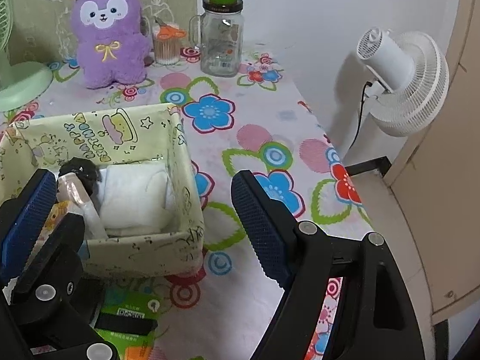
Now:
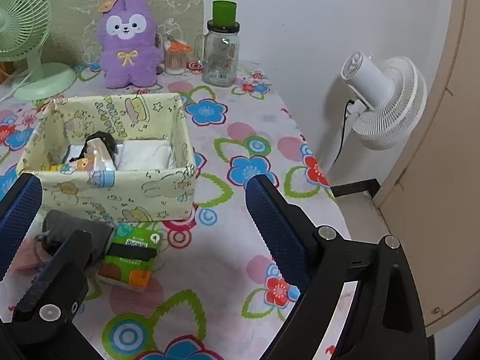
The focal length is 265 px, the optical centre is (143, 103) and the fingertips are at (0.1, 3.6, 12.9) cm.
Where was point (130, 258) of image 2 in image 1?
[124, 332]
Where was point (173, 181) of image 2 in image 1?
[172, 249]
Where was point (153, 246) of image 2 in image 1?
[151, 315]
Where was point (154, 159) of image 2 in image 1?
[147, 194]
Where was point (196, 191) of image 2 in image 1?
[203, 231]
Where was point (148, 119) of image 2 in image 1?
[136, 139]
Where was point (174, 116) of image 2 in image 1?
[169, 135]
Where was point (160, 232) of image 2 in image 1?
[161, 294]
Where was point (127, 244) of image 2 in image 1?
[120, 314]
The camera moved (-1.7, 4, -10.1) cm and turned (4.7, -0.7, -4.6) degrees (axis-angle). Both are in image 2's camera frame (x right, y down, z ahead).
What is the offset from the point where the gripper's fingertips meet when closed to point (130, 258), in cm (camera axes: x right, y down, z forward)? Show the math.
Match in image 1: (124, 332)
Lens distortion: too large to triangulate
Estimated depth ≈ 24.5 cm
Right of the camera ≈ -1.4 cm
Down from the camera ≈ 16.3 cm
From the fingertips = (right, down, depth) - fingertips = (-1.4, 16.3, 24.5) - (0.1, 3.6, 12.9) = (-1.5, 12.7, 11.6) cm
Is that point where the fingertips would close? no
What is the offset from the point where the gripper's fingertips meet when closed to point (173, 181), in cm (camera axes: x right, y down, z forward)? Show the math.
Match in image 1: (172, 249)
Lens distortion: too large to triangulate
Estimated depth ≈ 26.0 cm
Right of the camera ≈ 3.1 cm
Down from the camera ≈ 8.0 cm
From the fingertips = (right, down, depth) - fingertips = (3.1, 8.0, 26.0) - (0.1, 3.6, 12.9) = (3.0, 4.4, 13.1) cm
Is that point where the fingertips would close? no
